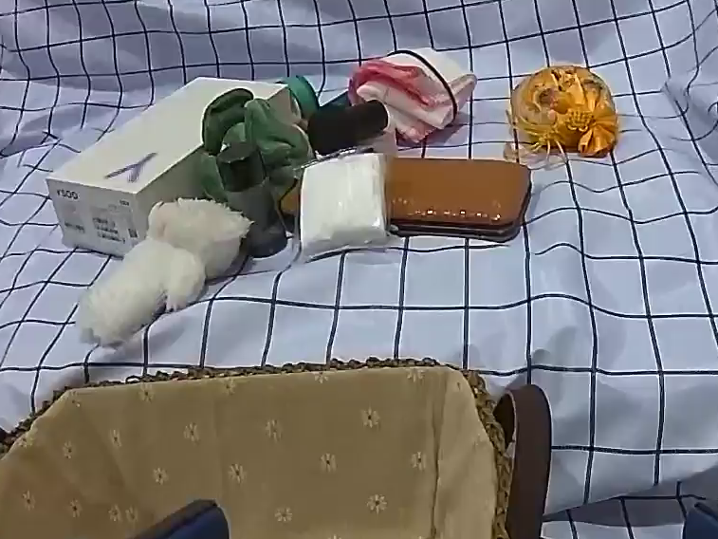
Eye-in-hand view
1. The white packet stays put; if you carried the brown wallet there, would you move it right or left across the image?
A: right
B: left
B
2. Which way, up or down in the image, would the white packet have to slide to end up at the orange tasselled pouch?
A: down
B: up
B
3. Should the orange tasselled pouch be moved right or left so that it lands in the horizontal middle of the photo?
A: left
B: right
A
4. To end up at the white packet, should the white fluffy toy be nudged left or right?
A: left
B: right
B
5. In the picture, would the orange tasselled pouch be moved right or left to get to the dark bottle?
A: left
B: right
A
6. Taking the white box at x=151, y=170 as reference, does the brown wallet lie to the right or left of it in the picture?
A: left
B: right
B
